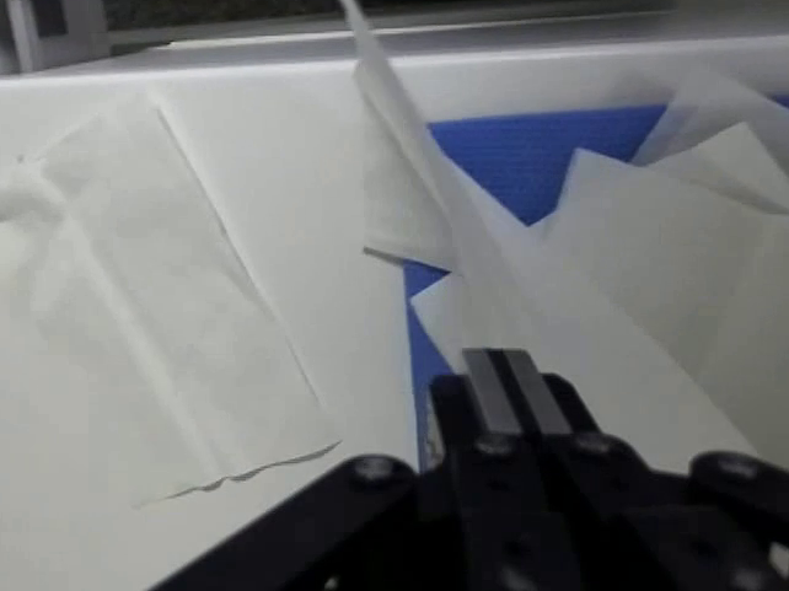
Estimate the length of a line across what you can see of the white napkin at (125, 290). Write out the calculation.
True size ≈ 19.6 cm
Endpoints: (47, 149), (228, 475)
Size in pixels = √((228 - 47)² + (475 - 149)²) = 373 px
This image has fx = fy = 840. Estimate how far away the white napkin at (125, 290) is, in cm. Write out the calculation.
Depth = focal length · true size / size in pixels = 840 · 19.6 / 373 = 44.1 cm
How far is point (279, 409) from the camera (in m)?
0.431
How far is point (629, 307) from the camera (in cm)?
33.7
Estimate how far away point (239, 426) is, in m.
0.444
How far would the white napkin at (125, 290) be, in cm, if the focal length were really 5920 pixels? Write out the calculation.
Depth = focal length · true size / size in pixels = 5920 · 19.6 / 373 = 311.1 cm
